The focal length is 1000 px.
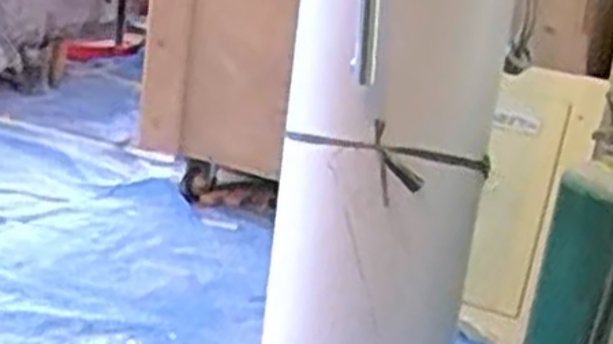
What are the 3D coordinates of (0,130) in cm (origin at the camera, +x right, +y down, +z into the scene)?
(-77.3, -10.6, 256.5)

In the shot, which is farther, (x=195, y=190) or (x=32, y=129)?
(x=32, y=129)

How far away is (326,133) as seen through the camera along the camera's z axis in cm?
134.0

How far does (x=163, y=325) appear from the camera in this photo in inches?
66.08

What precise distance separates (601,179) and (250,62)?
2.578 ft

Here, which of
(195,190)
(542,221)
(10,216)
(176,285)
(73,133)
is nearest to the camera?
(542,221)

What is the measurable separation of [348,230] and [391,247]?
0.079 meters

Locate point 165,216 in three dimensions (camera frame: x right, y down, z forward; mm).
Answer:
(-300, 95, 2156)

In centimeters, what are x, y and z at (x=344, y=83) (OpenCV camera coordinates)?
(4.9, -11.3, 127.4)

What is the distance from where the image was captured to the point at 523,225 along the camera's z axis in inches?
64.64

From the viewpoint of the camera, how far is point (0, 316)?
5.265 feet

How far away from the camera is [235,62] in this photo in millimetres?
1954

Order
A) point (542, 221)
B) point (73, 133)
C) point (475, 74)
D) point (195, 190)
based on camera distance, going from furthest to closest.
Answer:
point (73, 133), point (195, 190), point (542, 221), point (475, 74)

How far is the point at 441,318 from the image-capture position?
1.409m

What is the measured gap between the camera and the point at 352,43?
122.9 cm

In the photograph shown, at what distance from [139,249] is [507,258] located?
723mm

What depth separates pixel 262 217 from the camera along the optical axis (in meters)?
2.210

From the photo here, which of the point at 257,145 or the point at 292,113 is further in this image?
the point at 257,145

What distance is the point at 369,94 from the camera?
1262 mm

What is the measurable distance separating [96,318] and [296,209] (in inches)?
16.23

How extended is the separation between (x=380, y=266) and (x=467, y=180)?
0.561 feet

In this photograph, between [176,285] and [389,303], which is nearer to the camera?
[389,303]

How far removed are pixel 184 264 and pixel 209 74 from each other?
0.393 m
